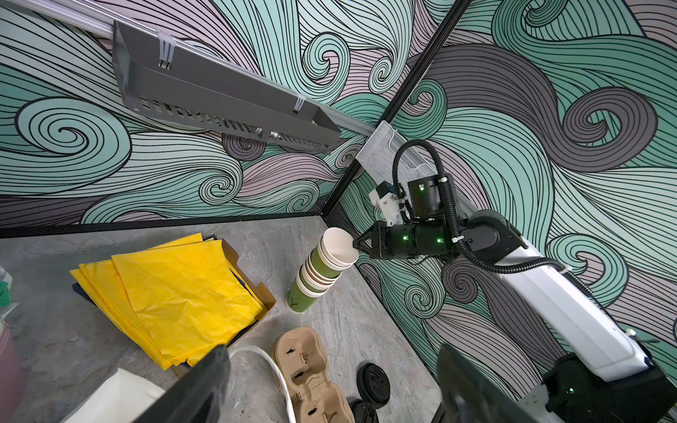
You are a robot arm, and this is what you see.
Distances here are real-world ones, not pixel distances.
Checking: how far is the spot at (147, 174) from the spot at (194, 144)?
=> ~11.9 centimeters.
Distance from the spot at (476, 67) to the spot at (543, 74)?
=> ~16.1 centimeters.
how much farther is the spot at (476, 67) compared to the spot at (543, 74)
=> ~9.1 centimeters.
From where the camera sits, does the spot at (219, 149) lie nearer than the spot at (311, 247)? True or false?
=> True.
